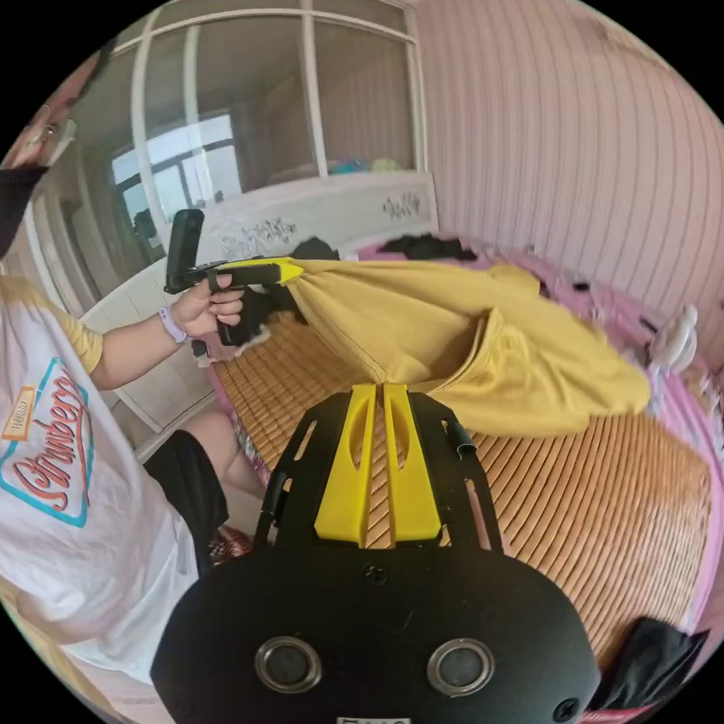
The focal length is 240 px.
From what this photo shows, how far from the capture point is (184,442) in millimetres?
444

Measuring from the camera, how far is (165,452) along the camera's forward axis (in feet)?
1.30

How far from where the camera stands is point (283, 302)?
0.91 metres

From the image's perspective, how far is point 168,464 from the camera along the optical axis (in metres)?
0.37

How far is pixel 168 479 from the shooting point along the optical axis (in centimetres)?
33.9

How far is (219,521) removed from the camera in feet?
1.28

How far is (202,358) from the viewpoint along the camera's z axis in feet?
2.45
